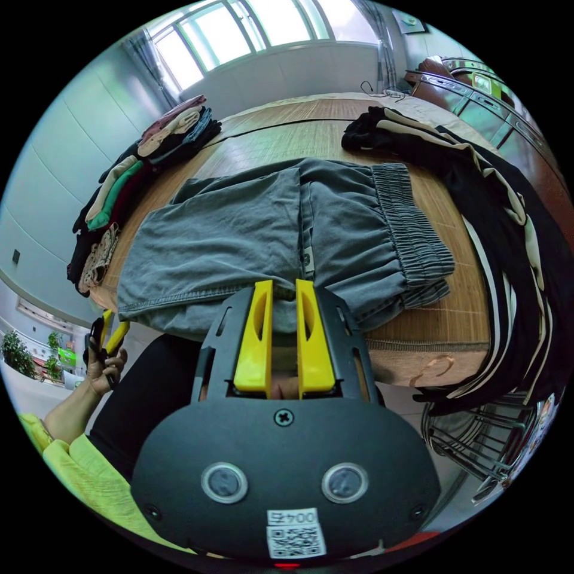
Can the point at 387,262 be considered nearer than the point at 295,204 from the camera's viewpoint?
Yes

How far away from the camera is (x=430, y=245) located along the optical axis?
14.1cm

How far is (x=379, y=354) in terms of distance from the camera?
16.6 centimetres

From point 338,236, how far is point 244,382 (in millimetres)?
171

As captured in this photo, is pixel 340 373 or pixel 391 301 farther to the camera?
pixel 391 301

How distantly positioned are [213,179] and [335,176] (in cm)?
29.1

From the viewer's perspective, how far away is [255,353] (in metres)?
0.072

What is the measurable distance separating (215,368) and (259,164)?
49.4cm

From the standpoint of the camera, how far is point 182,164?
61.2 centimetres

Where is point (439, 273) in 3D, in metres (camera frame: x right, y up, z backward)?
(0.151, 0.019, -0.127)

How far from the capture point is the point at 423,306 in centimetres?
16.3

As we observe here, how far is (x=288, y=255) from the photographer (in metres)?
0.194

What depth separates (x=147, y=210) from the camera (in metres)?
0.492

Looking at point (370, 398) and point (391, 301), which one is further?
point (391, 301)

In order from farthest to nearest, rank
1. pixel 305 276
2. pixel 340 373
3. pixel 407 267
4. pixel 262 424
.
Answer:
1. pixel 305 276
2. pixel 407 267
3. pixel 340 373
4. pixel 262 424

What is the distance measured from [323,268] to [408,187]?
19.1cm

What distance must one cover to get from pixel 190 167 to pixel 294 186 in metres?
0.656

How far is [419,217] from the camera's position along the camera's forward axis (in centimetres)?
16.4

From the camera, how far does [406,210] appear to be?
0.571 feet

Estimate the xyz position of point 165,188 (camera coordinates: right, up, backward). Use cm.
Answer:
(-54.2, 45.5, -52.9)

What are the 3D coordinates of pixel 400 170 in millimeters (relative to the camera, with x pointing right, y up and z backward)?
(174, 190, -184)

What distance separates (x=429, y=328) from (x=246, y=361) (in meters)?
0.201

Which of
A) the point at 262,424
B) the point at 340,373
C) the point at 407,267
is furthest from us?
the point at 407,267
